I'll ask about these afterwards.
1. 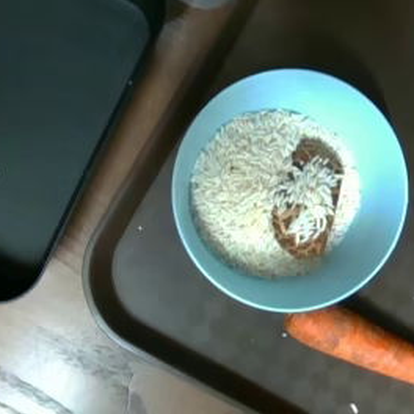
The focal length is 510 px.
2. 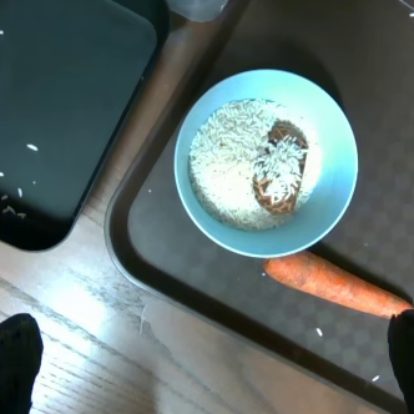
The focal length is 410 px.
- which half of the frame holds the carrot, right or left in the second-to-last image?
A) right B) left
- A)
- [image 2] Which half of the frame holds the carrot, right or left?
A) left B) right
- B)
